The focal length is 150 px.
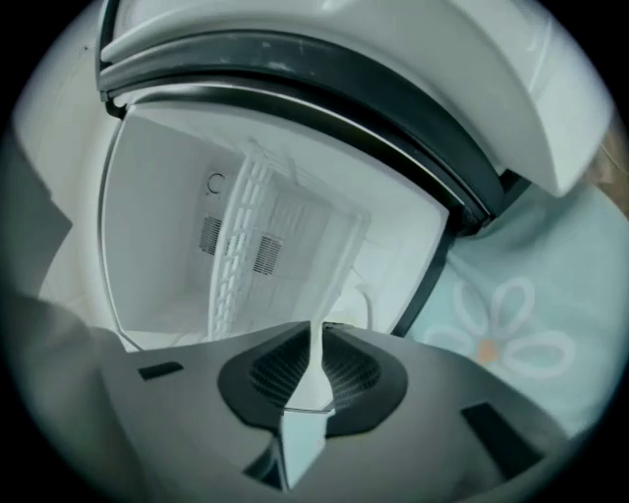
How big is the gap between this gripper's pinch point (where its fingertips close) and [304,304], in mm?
265

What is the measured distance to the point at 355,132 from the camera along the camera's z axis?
83 millimetres

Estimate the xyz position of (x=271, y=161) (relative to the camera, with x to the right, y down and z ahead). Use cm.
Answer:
(-5.8, -11.6, 17.4)

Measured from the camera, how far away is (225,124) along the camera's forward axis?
4.01 inches

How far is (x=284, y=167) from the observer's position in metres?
0.18

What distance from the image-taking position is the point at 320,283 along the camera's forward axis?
347 mm

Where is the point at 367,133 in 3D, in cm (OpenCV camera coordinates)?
(3.3, -7.6, 7.9)

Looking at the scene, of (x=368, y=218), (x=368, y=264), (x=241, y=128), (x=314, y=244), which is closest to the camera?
(x=241, y=128)

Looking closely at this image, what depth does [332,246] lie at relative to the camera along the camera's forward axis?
1.082 feet

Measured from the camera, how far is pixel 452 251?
13.7cm

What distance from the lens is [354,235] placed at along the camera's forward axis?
312 mm

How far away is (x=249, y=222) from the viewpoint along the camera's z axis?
202 mm

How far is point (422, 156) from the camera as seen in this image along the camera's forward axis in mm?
75

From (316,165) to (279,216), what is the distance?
0.18 meters

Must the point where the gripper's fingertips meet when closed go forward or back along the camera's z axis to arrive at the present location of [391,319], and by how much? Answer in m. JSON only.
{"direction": "forward", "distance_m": 0.045}

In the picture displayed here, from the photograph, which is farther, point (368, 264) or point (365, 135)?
point (368, 264)

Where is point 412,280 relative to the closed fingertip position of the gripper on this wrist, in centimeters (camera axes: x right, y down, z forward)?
(11.2, -1.9, 3.7)

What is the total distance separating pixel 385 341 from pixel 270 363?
0.06 meters

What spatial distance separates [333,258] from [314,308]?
139mm

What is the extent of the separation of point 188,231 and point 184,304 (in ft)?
0.57

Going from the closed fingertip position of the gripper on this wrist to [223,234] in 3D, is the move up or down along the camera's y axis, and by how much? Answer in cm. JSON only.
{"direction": "up", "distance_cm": 6.9}

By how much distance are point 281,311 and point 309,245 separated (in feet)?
0.61

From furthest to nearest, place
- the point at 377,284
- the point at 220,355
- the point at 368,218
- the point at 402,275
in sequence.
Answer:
the point at 368,218
the point at 377,284
the point at 402,275
the point at 220,355

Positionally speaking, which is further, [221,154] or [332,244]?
[332,244]

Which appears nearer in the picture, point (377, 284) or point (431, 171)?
point (431, 171)

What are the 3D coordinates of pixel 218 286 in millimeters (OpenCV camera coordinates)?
(-120, 45, 161)

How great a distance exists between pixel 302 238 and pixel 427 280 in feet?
0.80
